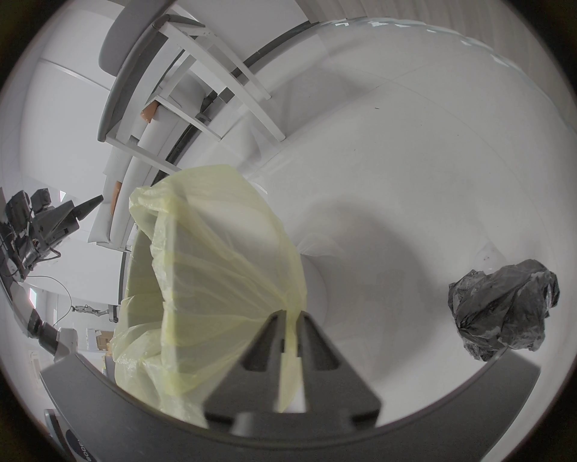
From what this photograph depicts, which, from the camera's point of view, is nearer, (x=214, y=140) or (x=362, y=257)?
(x=362, y=257)

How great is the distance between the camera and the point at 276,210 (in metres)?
0.37

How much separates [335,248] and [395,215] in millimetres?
116

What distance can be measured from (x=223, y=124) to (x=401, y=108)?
92.2 centimetres

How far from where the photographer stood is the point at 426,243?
0.608 feet

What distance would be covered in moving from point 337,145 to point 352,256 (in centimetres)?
24.4

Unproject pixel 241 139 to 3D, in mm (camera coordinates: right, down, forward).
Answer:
(-196, -389, 579)

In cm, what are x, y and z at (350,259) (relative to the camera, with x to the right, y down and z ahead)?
(10.4, 4.6, 24.5)

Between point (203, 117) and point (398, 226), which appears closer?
point (398, 226)

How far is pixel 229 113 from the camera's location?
81.0cm

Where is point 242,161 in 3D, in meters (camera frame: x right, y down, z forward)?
(-0.164, -0.254, 0.516)

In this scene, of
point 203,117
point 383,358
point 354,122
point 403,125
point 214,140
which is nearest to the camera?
point 383,358

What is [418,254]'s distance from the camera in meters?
0.19

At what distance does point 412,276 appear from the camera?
186 millimetres

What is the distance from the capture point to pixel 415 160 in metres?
0.22

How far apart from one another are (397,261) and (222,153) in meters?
0.76

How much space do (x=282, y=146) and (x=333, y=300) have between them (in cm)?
41.0

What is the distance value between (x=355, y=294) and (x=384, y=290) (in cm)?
4.7

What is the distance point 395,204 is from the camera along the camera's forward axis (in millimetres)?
224

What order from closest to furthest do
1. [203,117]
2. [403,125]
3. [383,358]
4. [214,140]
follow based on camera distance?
[383,358], [403,125], [214,140], [203,117]

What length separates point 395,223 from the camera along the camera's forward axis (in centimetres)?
21.9

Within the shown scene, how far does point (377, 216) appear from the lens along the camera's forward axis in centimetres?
23.7

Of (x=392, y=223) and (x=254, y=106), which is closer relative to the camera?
(x=392, y=223)
